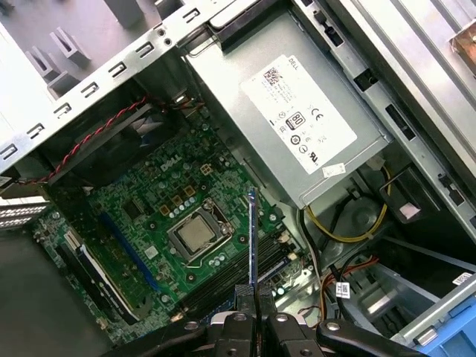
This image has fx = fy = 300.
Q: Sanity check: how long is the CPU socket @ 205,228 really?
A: I make the CPU socket @ 205,228 about 0.066 metres.
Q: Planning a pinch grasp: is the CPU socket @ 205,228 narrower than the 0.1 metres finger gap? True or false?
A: true
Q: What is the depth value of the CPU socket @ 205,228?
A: Roughly 0.338 metres from the viewpoint.
